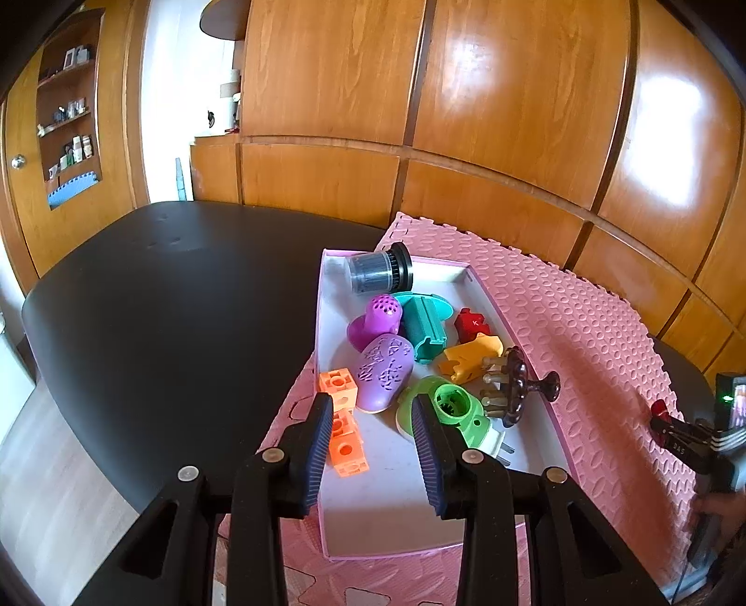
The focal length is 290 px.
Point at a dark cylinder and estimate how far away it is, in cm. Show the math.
Location: (378, 271)
Opposite edges: (349, 280), (412, 264)
Apparent span = sqrt((412 - 349)**2 + (280 - 264)**2) = 65 px
Actual span ~ 6.5 cm
Distance = focal length * actual span / apparent span = 290 * 6.5 / 65 = 29.0 cm
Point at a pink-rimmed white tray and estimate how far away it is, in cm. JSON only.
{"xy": [527, 462], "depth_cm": 19.0}
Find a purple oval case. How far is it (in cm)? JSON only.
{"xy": [385, 373], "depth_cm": 20.4}
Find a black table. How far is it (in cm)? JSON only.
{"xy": [163, 303], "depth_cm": 31.1}
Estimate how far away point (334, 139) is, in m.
0.470
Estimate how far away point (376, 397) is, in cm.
19.3
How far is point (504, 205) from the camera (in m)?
0.459
